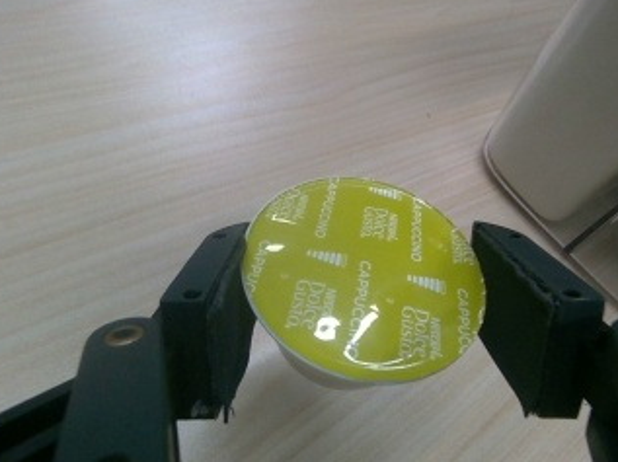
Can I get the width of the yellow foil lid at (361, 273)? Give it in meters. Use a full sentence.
The width across the yellow foil lid at (361, 273) works out to 0.048 m.

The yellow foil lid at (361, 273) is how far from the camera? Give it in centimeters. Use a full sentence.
In this image, the depth of the yellow foil lid at (361, 273) is roughly 8.3 cm.

